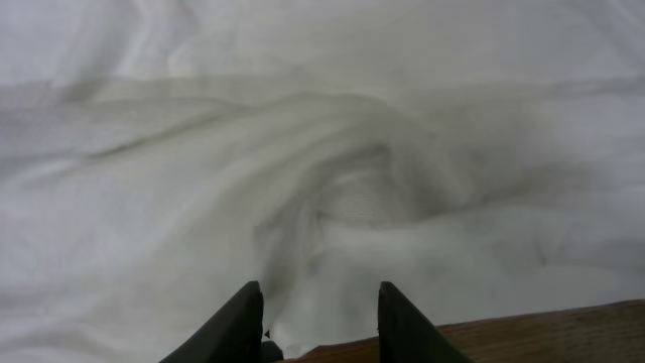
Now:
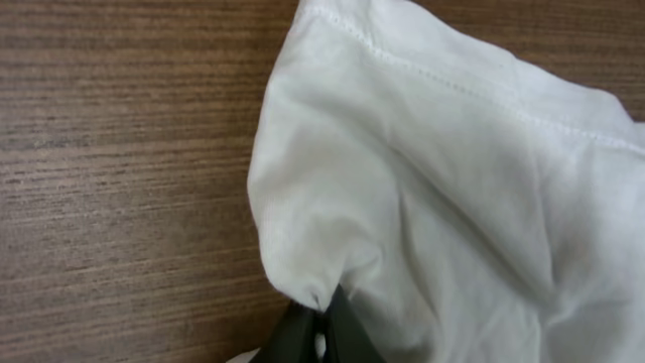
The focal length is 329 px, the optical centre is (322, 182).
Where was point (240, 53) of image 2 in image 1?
out of view
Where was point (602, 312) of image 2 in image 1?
out of view
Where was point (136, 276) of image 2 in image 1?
out of view
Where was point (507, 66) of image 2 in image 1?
out of view
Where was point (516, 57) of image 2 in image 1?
out of view
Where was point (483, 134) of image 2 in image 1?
out of view
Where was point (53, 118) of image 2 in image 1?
out of view
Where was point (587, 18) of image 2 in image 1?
out of view
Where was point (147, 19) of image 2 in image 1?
out of view
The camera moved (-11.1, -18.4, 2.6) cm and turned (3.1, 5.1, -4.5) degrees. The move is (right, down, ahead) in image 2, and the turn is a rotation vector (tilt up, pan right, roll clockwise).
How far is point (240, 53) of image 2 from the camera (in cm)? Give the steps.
Match in image 1: out of view, so can't triangulate
Depth by eye ≈ 9.7 cm
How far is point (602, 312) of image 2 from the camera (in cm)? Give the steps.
Match in image 1: out of view, so can't triangulate
Depth by eye ≈ 11.7 cm
